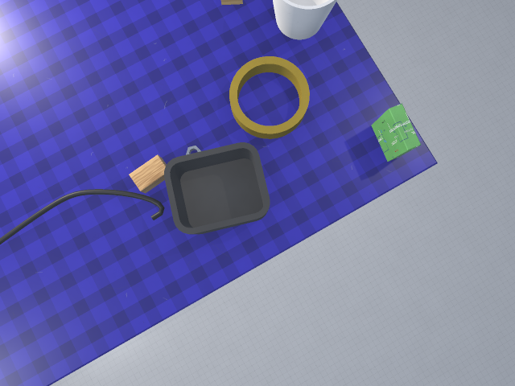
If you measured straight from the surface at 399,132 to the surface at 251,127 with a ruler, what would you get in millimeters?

163

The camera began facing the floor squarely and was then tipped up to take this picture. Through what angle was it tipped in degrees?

6

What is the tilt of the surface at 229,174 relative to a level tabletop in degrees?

0

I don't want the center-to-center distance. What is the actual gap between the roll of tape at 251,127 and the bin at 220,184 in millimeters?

24

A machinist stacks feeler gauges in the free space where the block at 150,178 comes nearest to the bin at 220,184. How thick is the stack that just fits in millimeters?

4

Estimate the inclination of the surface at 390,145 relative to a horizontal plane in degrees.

90

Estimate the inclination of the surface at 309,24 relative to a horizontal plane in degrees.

82

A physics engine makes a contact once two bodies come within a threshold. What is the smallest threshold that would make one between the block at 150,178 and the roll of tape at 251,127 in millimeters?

100

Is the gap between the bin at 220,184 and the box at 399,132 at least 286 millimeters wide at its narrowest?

No.

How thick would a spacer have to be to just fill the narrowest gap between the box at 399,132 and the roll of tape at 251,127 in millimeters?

82

